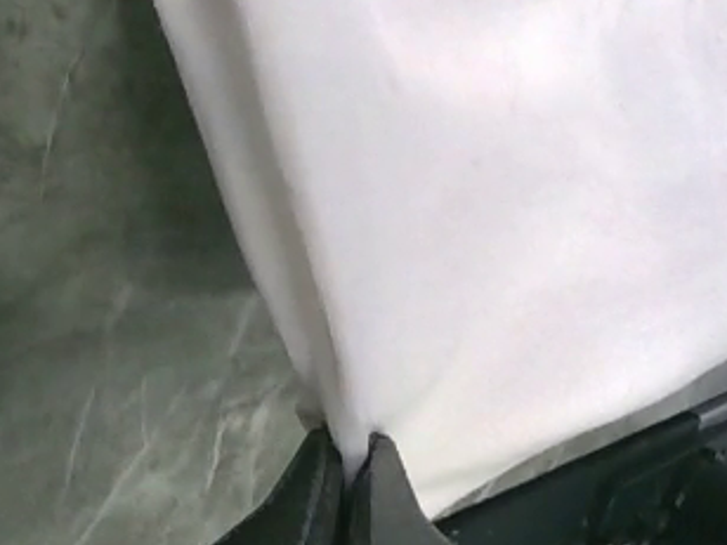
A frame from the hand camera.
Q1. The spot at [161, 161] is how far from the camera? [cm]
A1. 19.3 cm.

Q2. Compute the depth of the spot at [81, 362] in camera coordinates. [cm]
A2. 19.4 cm.

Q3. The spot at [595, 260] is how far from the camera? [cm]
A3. 23.7 cm.

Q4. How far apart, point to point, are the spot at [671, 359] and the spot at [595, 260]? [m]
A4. 0.038 m.

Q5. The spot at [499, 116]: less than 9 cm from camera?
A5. Nope.

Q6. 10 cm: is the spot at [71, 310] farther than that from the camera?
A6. Yep.

